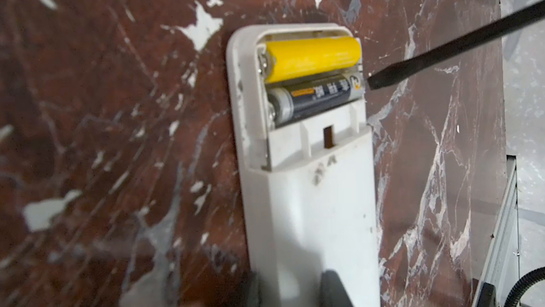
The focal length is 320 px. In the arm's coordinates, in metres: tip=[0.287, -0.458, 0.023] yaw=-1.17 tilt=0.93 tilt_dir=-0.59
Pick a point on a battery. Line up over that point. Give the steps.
Battery: pixel (296, 102)
Going straight down, the gripper lands at: (287, 292)
Gap right in the picture: about -0.001 m
Gap up in the picture: about 0.052 m
Picture right, in the arm's axes = (cos(yaw), sin(yaw)) = (cos(-1.17), sin(-1.17)) = (0.390, -0.921)
Picture up, in the arm's axes = (-sin(yaw), cos(yaw)) = (0.921, 0.390)
Move = gap right * picture right + gap up * picture up = -0.001 * (0.390, -0.921) + 0.052 * (0.921, 0.390) = (0.048, 0.021) m
Goal = tip + move = (0.287, -0.458) + (0.048, 0.021) = (0.335, -0.437) m
Length of the move = sqrt(0.048^2 + 0.021^2) = 0.052 m
Lined up already (within 0.02 m)? 0.052 >= 0.02, so no
